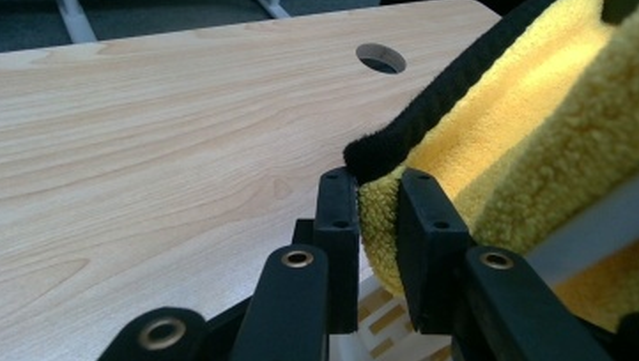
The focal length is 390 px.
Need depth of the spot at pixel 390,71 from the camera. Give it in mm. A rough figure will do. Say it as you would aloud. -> three hundred sixty millimetres
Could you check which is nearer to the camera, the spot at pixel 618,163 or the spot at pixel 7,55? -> the spot at pixel 618,163
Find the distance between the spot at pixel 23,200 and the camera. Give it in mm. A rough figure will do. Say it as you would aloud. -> one hundred ninety-seven millimetres
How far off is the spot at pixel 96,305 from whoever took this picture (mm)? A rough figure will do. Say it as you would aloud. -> one hundred seventy-three millimetres
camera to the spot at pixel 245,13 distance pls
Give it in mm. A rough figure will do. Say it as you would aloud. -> one thousand five hundred ninety-three millimetres
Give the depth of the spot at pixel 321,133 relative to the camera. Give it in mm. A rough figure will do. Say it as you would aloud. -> two hundred seventy-six millimetres
